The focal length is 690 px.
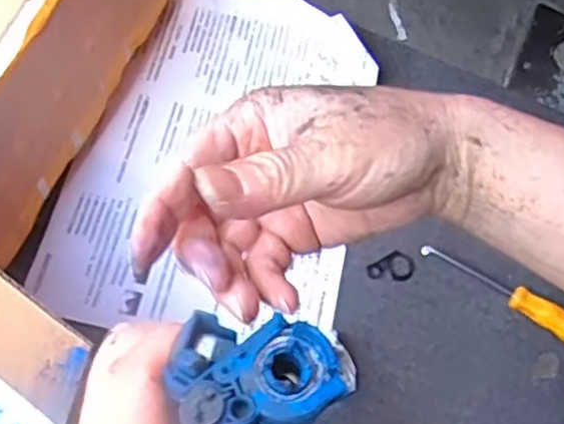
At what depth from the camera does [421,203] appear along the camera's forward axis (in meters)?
0.300

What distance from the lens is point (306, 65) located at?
0.790m

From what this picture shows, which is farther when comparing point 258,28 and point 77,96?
point 258,28

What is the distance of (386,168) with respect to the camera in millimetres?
260

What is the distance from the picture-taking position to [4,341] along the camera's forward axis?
18.25 inches

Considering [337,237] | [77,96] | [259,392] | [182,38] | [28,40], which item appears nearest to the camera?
[259,392]

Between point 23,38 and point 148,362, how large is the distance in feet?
1.376

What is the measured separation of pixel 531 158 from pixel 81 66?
48.8 cm

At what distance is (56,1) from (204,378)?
474mm

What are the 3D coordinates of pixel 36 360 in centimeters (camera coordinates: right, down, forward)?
(-16.0, 9.6, 45.3)

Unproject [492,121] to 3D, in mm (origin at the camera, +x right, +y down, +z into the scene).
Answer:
(88, -38, 287)

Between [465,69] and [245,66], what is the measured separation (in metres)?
0.266

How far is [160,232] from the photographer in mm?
263

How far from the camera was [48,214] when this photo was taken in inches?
26.85

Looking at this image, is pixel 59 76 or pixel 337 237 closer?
pixel 337 237

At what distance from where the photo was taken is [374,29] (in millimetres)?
838

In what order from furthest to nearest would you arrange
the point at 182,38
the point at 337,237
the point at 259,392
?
1. the point at 182,38
2. the point at 337,237
3. the point at 259,392

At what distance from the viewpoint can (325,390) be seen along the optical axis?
0.218 m

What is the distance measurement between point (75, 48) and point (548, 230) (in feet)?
1.595

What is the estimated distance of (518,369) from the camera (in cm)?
68.4

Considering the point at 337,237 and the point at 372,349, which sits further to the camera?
the point at 372,349

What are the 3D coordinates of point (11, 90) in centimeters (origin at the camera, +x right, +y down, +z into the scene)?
(-22.4, -10.0, 57.1)

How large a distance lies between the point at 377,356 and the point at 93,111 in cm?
37.7
